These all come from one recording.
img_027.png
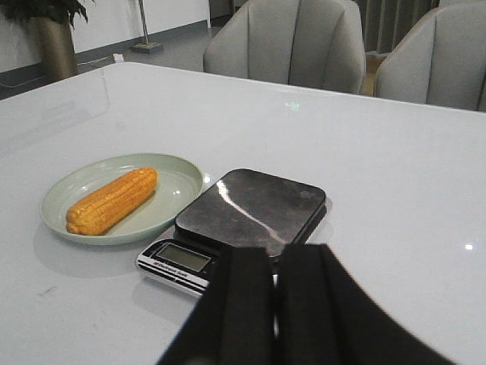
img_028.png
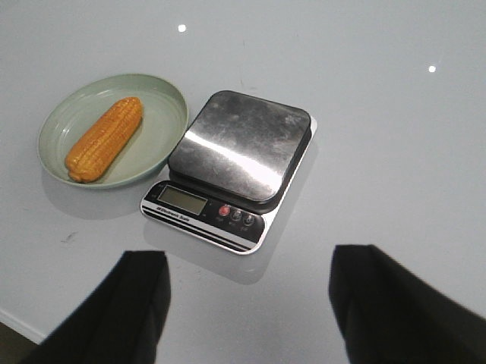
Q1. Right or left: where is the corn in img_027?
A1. left

